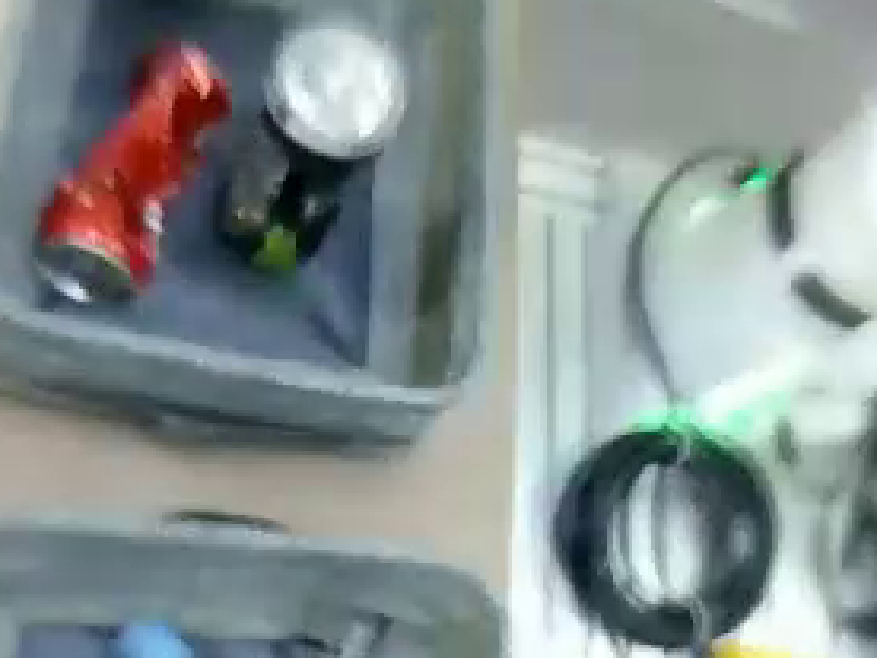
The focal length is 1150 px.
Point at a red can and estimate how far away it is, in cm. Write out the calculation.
Position in the image: (131, 179)
Opposite edges: (70, 296), (190, 46)
Size in pixels = sqrt((190 - 70)**2 + (296 - 46)**2) = 277 px
True size ~ 13.1 cm
Depth = focal length * true size / size in pixels = 1150 * 13.1 / 277 = 54.4 cm
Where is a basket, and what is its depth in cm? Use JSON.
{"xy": [224, 389], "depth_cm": 47.6}
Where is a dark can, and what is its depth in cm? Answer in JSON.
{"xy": [312, 135], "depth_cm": 44.3}
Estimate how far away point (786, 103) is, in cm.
183.6
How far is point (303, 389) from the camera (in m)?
0.47
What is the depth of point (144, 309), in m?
0.54
